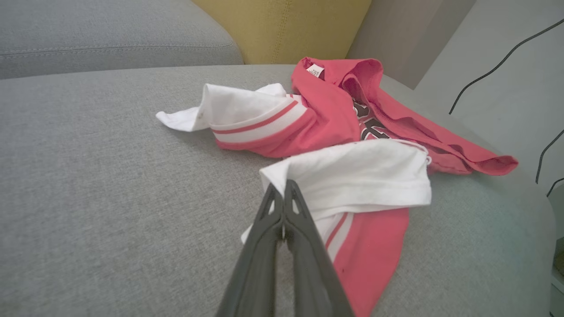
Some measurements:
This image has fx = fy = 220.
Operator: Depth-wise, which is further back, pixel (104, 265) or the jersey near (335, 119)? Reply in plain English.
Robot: The jersey near (335, 119), by depth.
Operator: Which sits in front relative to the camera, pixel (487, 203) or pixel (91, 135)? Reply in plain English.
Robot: Should be pixel (91, 135).
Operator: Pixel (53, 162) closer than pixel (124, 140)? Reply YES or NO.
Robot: YES
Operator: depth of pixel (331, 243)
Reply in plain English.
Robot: 124 mm, roughly.
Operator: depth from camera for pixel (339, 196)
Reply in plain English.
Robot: 134 mm, roughly.
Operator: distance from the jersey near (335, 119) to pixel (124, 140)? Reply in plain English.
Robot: roughly 165 mm
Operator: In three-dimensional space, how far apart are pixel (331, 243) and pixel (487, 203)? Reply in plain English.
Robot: The distance is about 255 mm.
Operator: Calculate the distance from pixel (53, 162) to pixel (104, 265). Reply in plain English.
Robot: The distance is about 84 mm.
